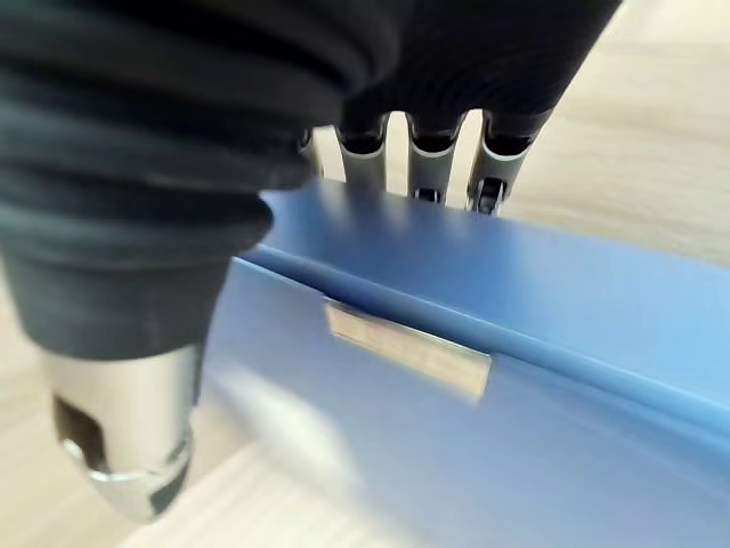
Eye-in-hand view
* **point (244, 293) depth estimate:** 4 in
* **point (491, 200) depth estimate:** 5 in
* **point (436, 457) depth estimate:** 4 in
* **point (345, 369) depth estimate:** 4 in
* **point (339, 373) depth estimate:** 4 in
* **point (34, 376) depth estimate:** 6 in
